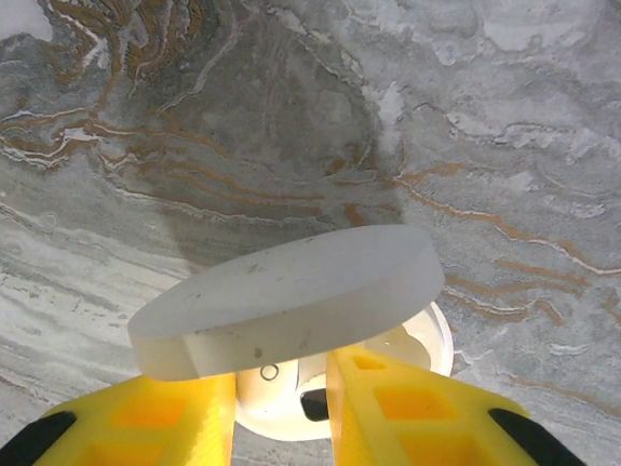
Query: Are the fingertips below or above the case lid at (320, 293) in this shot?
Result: below
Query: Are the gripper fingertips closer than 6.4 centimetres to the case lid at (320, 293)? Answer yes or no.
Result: yes
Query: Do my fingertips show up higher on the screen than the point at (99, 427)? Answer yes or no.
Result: yes
